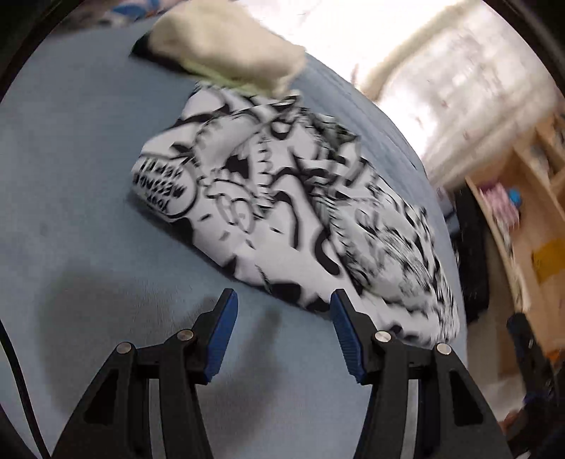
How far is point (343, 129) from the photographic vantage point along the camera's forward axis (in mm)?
318

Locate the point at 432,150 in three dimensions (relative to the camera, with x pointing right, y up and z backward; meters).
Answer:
(0.961, 0.559, -1.047)

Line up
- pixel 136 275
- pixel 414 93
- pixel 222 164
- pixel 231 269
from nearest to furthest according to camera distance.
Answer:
1. pixel 136 275
2. pixel 231 269
3. pixel 222 164
4. pixel 414 93

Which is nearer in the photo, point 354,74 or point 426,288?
point 426,288

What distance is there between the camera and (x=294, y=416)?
122 millimetres

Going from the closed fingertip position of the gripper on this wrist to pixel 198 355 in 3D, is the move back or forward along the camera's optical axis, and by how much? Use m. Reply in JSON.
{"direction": "back", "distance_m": 0.065}

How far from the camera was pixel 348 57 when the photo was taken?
2.617 feet

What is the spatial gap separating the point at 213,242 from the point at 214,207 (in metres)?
0.025

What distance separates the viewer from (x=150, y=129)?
0.521 ft

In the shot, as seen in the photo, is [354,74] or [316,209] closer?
[316,209]

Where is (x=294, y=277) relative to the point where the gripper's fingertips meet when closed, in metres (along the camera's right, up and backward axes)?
(0.010, 0.005, -0.037)

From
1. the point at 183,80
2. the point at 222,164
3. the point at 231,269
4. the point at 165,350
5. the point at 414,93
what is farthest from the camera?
the point at 414,93

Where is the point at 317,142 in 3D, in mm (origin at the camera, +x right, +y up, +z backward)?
(57, 150, -310)

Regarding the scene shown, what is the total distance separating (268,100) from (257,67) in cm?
5.6

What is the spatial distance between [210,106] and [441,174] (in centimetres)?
152.0

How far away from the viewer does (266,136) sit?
9.20 inches

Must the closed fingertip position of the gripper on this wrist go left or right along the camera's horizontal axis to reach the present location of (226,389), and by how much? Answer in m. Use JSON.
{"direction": "left", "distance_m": 0.034}

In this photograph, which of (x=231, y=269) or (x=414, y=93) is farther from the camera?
(x=414, y=93)

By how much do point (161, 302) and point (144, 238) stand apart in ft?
0.143

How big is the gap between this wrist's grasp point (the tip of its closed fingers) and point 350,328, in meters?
0.053

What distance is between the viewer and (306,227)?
0.210m

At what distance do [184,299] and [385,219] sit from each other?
274 millimetres

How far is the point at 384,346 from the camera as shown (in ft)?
0.221

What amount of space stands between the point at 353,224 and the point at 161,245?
20.7cm

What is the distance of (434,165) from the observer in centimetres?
109.0

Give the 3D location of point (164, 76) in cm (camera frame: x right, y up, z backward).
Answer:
(-16.0, 22.2, -20.2)

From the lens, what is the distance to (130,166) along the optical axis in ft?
0.439
